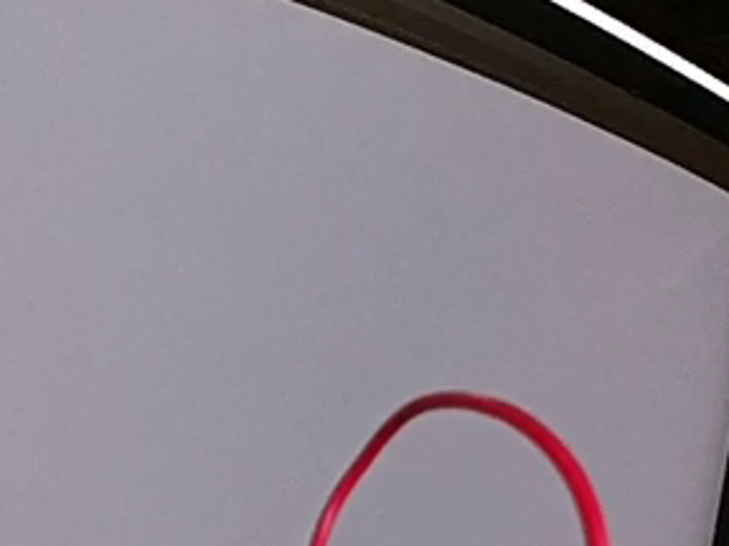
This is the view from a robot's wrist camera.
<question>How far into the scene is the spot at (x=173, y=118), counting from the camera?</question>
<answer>654 mm</answer>
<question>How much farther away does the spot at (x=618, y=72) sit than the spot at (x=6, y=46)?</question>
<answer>2719 mm</answer>
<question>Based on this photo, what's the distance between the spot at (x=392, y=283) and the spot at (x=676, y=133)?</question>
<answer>3039 mm</answer>
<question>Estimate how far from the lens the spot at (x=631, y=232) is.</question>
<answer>874 mm</answer>
